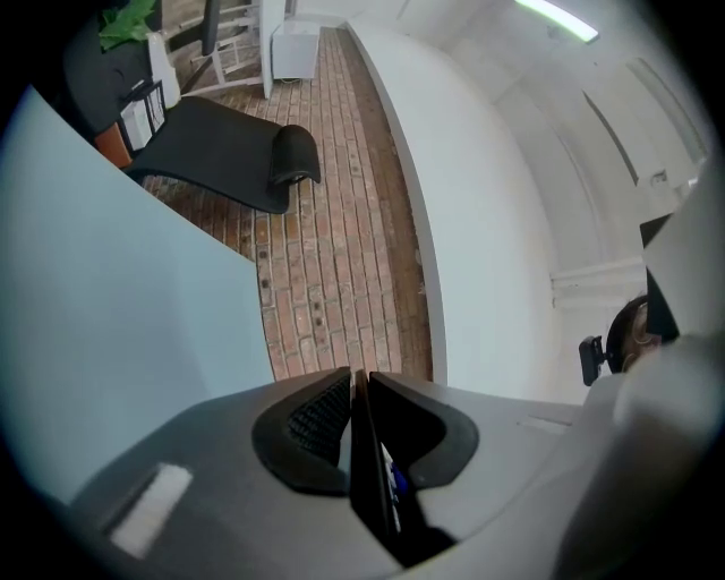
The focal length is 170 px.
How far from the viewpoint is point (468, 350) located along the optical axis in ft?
2.16

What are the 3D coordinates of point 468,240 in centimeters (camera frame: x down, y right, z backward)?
(-21.6, 47.7, -68.9)

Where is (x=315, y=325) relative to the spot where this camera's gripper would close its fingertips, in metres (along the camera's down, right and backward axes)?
(0.086, -0.184, -0.512)

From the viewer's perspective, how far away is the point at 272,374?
56.2cm

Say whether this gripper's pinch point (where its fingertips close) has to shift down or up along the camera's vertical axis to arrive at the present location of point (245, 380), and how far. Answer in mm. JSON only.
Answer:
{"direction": "down", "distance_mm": 176}

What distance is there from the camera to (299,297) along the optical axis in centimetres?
61.1

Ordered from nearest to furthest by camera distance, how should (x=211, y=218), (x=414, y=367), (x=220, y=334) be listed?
1. (x=220, y=334)
2. (x=211, y=218)
3. (x=414, y=367)

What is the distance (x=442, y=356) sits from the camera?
652mm

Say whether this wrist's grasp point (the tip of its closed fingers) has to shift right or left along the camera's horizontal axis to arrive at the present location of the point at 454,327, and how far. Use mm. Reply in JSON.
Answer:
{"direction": "right", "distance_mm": 367}

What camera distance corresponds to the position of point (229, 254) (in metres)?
0.37

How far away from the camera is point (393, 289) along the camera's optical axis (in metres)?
0.72

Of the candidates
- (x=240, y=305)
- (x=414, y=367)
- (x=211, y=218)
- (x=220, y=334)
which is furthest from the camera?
(x=414, y=367)

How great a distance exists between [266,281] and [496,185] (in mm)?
1359

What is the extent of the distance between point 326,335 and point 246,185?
569 mm

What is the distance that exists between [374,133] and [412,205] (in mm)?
505

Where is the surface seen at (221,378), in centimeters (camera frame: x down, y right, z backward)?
(17.5, -27.2, -25.3)

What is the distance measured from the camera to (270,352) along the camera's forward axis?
56.7 cm

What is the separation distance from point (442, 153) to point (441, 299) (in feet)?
2.44

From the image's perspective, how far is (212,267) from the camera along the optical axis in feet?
0.94

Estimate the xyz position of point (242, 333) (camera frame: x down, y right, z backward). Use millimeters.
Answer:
(122, -321, -399)

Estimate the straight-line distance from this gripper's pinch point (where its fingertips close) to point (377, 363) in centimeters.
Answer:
63.4

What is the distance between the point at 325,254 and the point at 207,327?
47.1 cm

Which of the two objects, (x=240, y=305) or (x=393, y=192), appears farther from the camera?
(x=393, y=192)

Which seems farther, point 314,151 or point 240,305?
point 314,151

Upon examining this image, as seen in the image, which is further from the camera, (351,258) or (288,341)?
(351,258)

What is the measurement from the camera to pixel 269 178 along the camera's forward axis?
1.481ft

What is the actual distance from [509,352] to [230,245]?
1.43 metres
